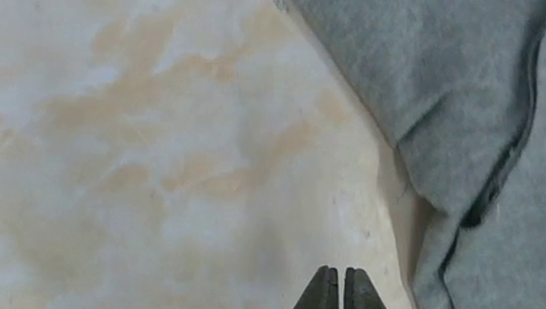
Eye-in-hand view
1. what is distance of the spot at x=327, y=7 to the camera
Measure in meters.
Approximately 0.175 m.
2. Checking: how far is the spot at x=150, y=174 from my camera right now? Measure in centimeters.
16.8 cm.
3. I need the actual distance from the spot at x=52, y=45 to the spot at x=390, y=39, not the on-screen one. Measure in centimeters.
Estimated: 9.7 cm.
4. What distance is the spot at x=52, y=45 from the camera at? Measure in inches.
Around 6.5 in.
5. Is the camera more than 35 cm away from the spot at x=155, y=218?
No.
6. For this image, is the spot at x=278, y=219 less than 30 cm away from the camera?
Yes.
